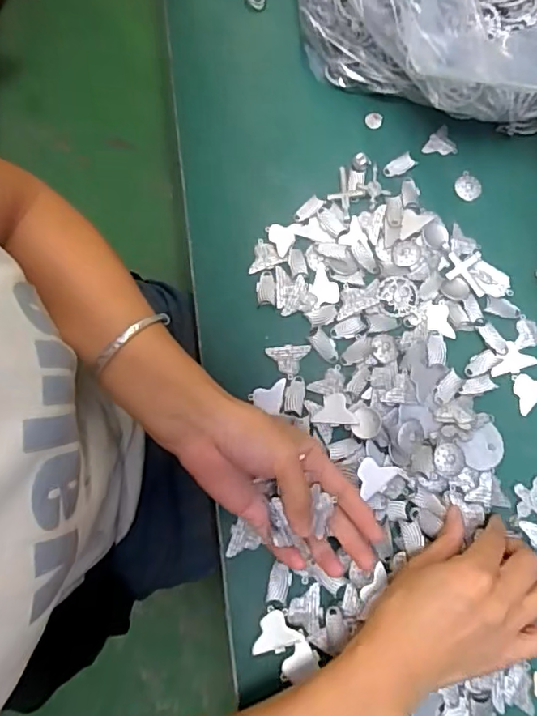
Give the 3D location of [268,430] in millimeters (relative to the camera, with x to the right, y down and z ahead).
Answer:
(2, 43, 350)

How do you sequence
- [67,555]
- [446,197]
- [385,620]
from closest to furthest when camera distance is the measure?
1. [67,555]
2. [385,620]
3. [446,197]

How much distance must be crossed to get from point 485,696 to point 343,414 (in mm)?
207

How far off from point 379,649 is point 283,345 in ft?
0.689

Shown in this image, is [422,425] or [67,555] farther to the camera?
[422,425]

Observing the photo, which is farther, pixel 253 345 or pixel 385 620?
pixel 253 345

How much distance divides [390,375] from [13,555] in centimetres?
27.6

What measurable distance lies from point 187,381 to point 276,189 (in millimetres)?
196

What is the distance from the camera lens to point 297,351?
0.430 meters

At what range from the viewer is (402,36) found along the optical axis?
394mm

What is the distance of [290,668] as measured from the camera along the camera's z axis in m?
0.399

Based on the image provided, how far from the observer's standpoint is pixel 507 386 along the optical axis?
0.419 meters

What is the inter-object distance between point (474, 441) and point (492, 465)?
2.2 centimetres

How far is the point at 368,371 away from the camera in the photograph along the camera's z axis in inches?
16.68

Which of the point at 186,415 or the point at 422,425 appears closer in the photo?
the point at 186,415

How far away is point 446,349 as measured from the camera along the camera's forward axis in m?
0.421

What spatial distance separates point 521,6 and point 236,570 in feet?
1.576

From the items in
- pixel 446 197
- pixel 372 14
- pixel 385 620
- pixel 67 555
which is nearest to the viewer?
pixel 67 555

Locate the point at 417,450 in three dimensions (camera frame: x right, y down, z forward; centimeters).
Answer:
(11.5, 6.7, 41.2)

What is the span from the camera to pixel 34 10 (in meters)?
1.280

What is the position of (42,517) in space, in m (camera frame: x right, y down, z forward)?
(-0.103, 0.071, 0.271)

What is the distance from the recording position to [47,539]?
0.274m

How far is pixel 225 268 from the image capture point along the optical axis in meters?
0.445
